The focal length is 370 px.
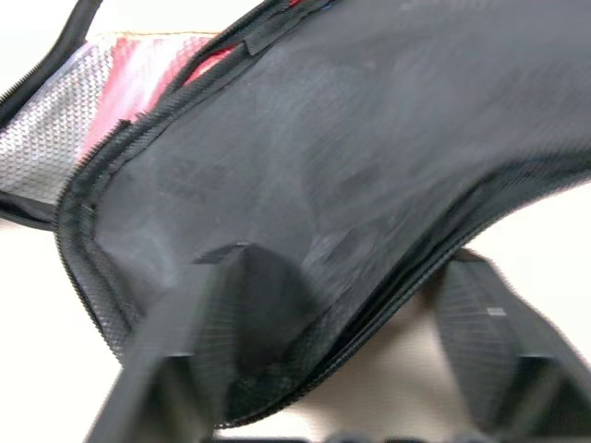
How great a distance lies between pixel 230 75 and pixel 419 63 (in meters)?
0.064

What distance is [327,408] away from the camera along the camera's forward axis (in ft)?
0.311

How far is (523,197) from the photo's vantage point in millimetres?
80

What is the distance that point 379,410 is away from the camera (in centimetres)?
9.3

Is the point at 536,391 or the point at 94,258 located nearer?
the point at 536,391

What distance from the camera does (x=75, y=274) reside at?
105mm

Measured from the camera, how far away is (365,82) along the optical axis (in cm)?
11.0

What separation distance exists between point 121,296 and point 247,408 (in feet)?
0.157

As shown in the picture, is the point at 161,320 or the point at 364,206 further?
the point at 364,206

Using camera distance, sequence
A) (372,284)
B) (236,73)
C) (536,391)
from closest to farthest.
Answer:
(536,391) → (372,284) → (236,73)

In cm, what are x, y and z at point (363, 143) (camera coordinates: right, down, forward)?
(2.0, -2.2, 10.2)

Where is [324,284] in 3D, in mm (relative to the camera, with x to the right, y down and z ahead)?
(9, 16, 91)

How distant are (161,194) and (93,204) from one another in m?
0.024

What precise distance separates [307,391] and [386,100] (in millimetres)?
80

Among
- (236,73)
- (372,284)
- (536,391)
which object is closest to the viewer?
(536,391)

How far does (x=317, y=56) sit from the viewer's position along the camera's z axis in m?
0.123

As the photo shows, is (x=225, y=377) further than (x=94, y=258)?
No

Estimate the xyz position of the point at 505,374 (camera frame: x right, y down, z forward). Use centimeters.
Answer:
(3.7, 2.7, 6.3)

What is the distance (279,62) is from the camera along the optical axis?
128 millimetres

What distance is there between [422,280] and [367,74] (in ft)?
0.216

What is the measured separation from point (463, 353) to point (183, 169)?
9.3 centimetres

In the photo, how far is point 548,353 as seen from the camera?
0.194 ft

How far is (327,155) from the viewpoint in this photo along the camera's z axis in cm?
10.4
